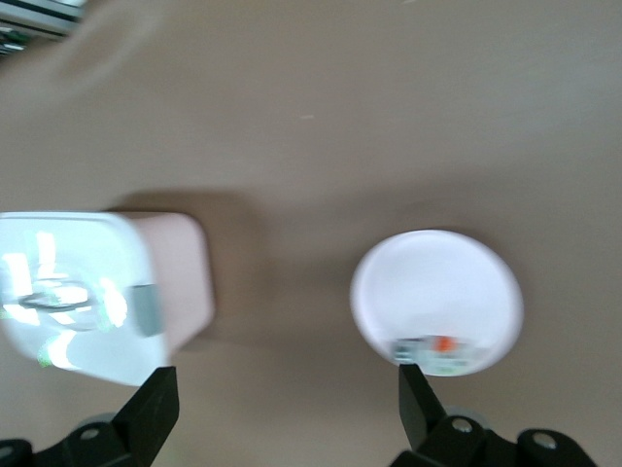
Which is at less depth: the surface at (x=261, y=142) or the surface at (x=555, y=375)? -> surface at (x=555, y=375)
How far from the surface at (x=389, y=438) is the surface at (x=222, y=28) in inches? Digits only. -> 24.1
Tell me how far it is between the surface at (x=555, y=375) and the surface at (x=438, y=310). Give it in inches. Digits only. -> 5.6
